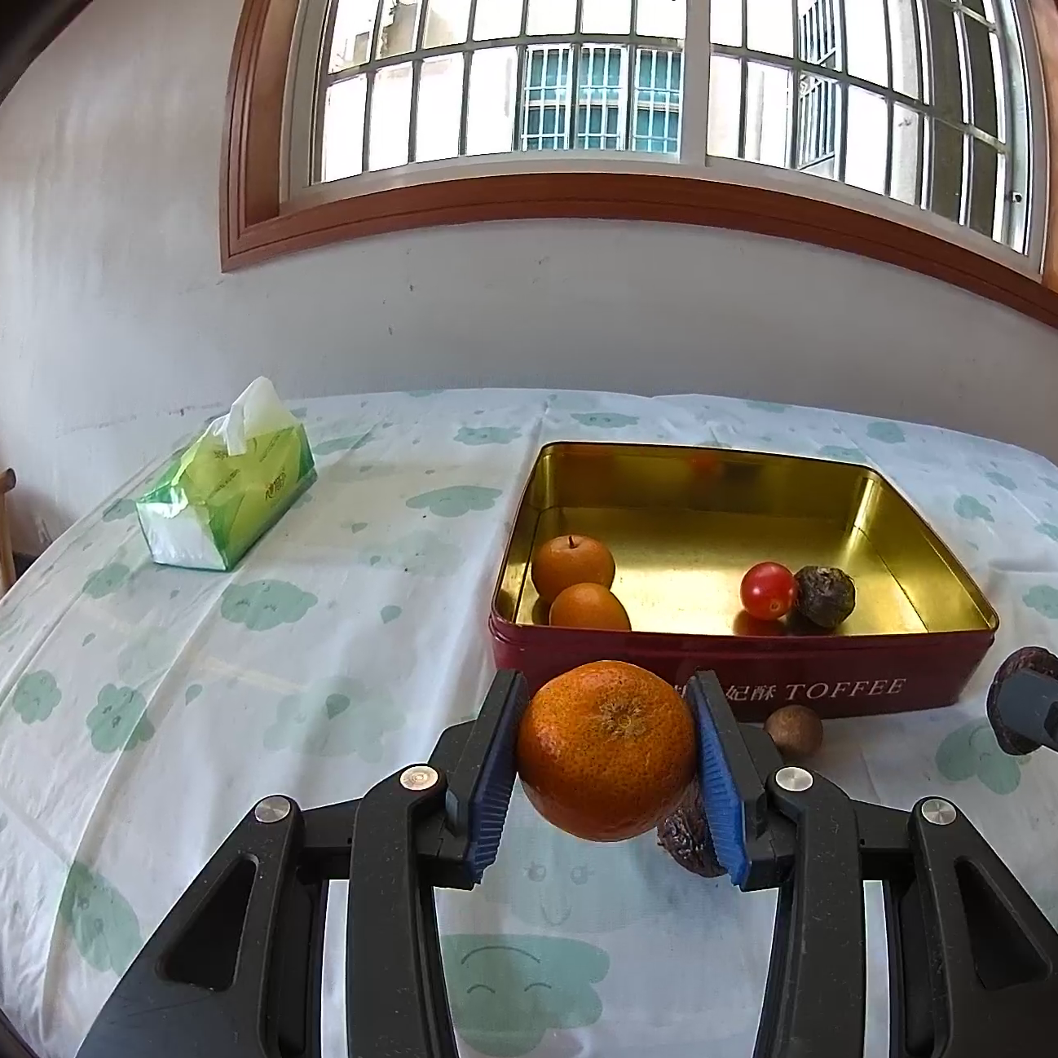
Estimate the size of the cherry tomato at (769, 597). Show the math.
Real size ≈ 3.0 cm
Opposite edges: (769, 562), (769, 619)
Apparent size = 619 - 562 = 57 px
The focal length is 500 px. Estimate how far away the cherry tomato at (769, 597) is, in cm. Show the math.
Distance from the camera = focal length · real size / apparent size = 500 · 3.0 / 57 = 26.3 cm
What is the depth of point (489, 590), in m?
0.267
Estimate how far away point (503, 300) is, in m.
0.625
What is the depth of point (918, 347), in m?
0.618
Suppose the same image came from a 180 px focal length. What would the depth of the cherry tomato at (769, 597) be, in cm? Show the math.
Distance from the camera = focal length · real size / apparent size = 180 · 3.0 / 57 = 9.5 cm
